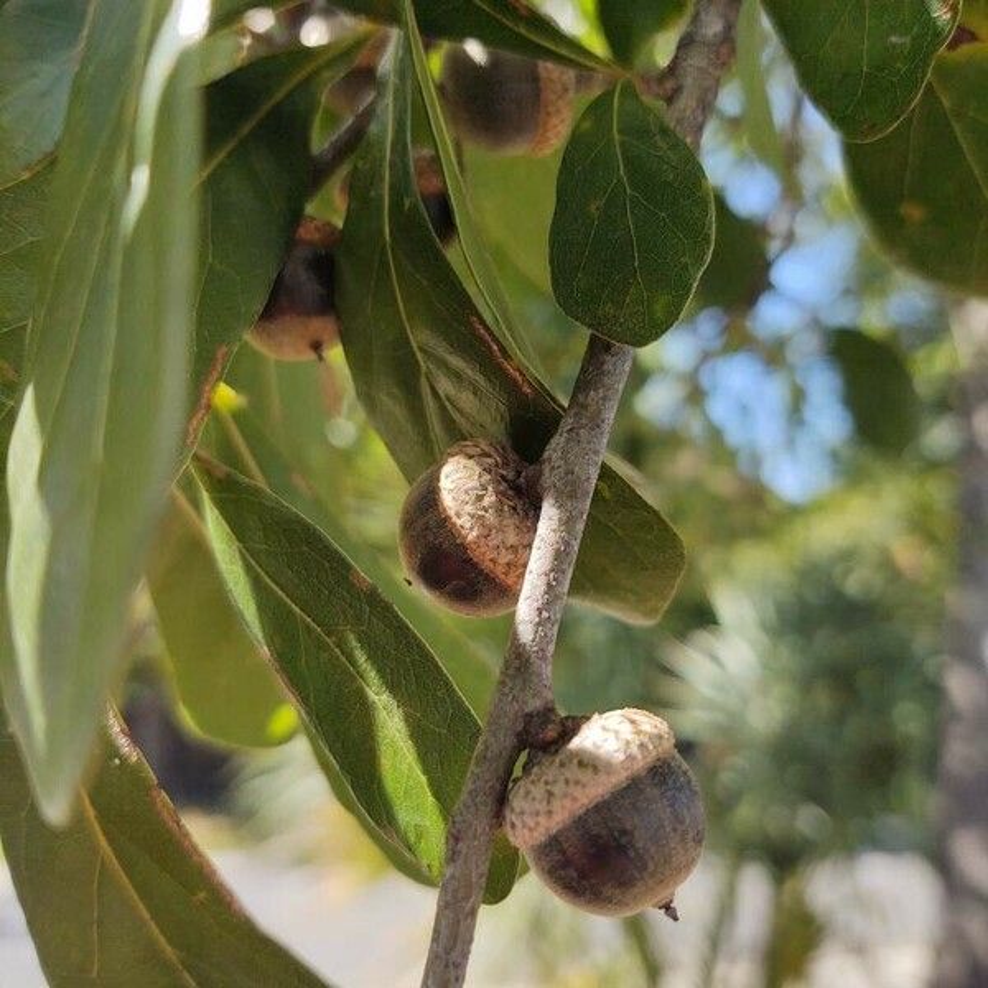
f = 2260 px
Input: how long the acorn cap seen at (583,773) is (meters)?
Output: 0.012 m
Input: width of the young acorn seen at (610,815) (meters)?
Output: 0.012 m
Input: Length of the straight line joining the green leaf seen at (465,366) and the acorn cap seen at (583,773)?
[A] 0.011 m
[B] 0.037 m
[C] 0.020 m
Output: [B] 0.037 m
